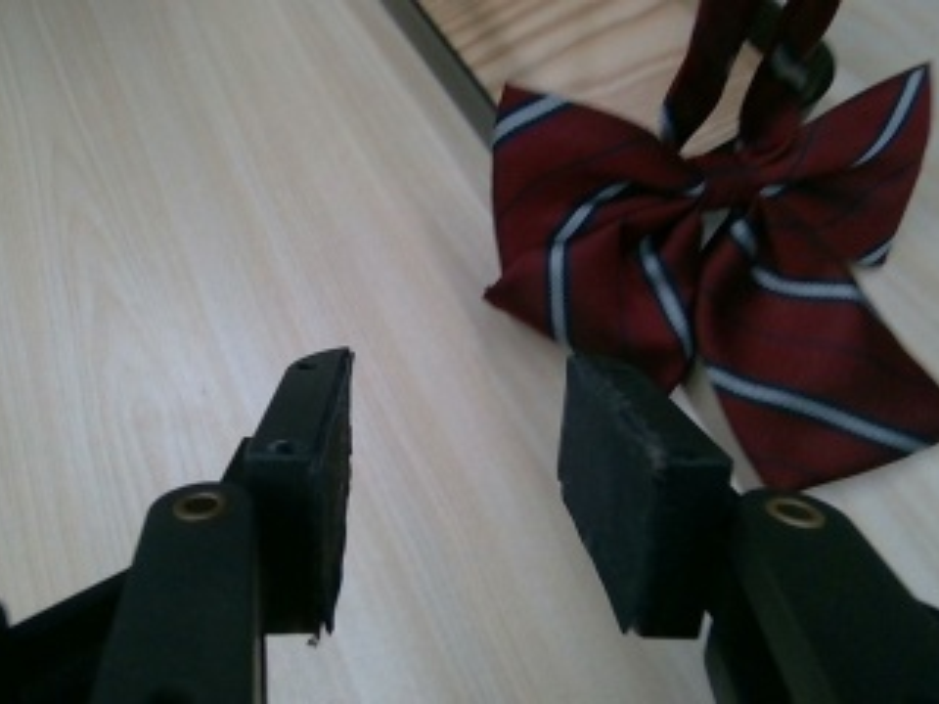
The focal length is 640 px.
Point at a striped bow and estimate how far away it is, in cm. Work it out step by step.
Location: (652, 294)
Endpoints: (503, 275), (894, 229)
Size in the image = √((894 − 503)² + (275 − 229)²) = 394 px
Actual size ≈ 12.0 cm
Depth = focal length × actual size ÷ size in the image = 640 × 12.0 ÷ 394 = 19.5 cm
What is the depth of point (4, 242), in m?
0.272
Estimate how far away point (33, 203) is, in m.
0.276
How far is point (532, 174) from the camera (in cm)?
18.0
